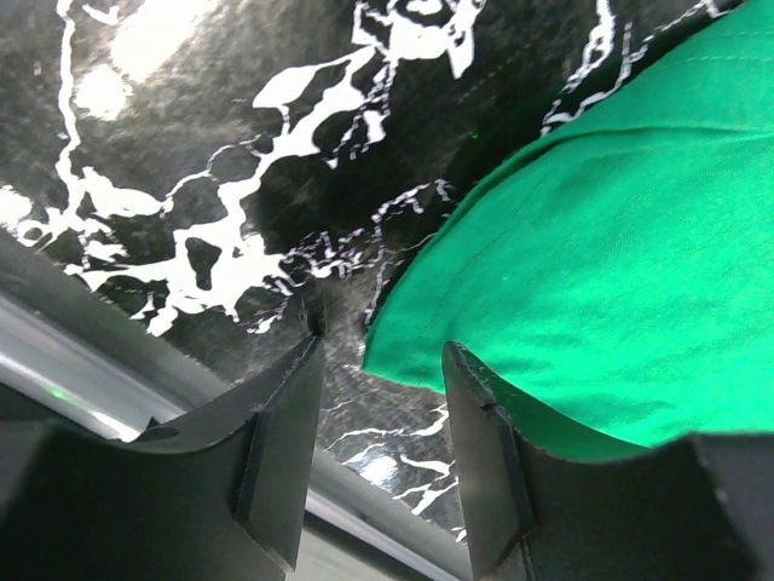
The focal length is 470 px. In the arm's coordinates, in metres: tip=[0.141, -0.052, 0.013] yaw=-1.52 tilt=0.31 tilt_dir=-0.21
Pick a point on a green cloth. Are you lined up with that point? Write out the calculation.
Green cloth: at (600, 269)
Spot straight below the gripper: (382, 351)
Gap right in the picture ≈ 0.066 m
Gap up in the picture ≈ 0.027 m
Picture right, in the arm's axes = (cos(yaw), sin(yaw)) = (cos(-1.52), sin(-1.52)) = (0.051, -0.999)
Picture up, in the arm's axes = (-sin(yaw), cos(yaw)) = (0.999, 0.051)
Move = gap right × picture right + gap up × picture up = 0.066 × (0.051, -0.999) + 0.027 × (0.999, 0.051) = (0.030, -0.065) m
New position = tip + move = (0.141, -0.052) + (0.030, -0.065) = (0.171, -0.117) m
Length of the move = √(0.030² + (-0.065)²) = 0.072 m
Lined up (within 0.02 m)? 0.072 ≥ 0.02, so no
